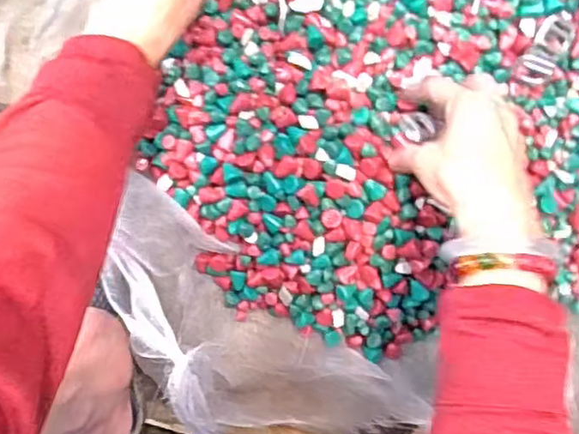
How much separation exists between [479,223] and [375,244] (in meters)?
0.121

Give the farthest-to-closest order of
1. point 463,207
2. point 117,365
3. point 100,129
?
point 117,365
point 463,207
point 100,129

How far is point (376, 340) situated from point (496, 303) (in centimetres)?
18.9

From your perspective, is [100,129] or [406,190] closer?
[100,129]

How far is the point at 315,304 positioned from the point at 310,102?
0.525 feet

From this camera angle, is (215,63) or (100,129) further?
(215,63)

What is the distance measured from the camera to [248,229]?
1.528ft

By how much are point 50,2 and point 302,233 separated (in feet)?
0.835

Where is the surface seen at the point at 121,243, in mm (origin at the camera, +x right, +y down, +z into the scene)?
(-123, 19, 432)

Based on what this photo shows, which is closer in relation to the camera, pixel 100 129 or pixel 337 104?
pixel 100 129

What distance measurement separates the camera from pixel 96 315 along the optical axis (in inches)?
17.06

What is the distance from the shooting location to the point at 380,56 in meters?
0.474

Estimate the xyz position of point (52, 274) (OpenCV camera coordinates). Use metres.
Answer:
(-0.105, 0.026, 0.261)

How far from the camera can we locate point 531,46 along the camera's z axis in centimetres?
46.9

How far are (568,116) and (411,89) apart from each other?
0.127 meters

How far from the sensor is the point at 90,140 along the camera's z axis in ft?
1.007

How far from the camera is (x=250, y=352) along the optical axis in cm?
49.6

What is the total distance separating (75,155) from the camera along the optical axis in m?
0.297

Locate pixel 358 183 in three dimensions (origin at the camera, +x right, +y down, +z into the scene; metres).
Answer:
(0.051, -0.026, 0.466)

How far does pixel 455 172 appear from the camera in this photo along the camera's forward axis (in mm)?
372

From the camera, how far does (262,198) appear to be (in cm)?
46.6

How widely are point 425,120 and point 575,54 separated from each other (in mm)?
124

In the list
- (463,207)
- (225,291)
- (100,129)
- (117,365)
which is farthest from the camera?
(225,291)
